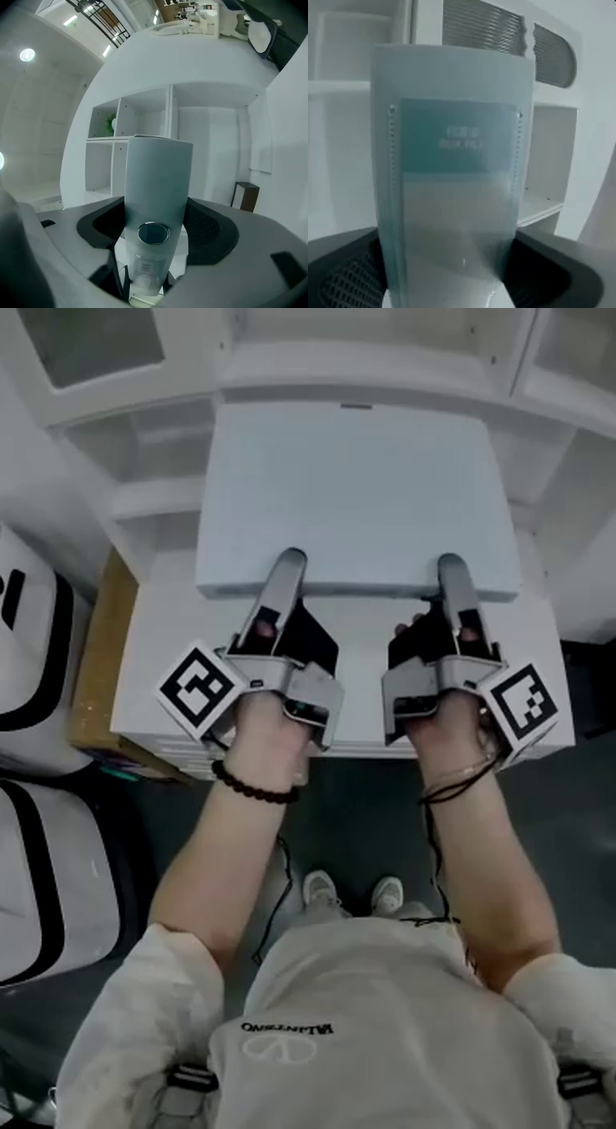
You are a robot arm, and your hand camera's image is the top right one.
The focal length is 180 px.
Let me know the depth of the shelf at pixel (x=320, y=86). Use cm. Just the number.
26.7

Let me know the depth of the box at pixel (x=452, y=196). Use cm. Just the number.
6.7

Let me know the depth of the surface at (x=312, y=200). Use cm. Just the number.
47.6

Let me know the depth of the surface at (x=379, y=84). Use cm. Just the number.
5.6

